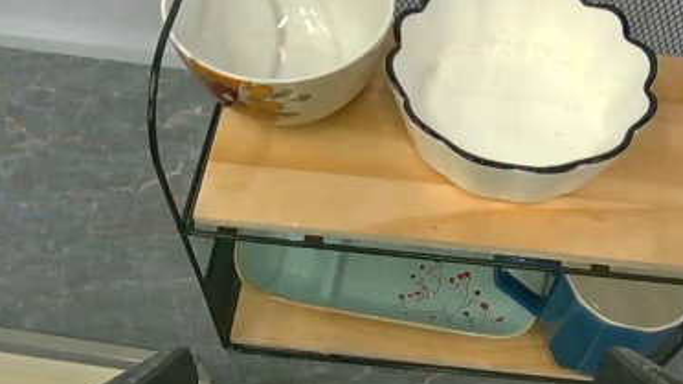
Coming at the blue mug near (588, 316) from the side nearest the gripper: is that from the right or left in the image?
Left
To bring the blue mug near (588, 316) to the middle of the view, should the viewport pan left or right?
Right
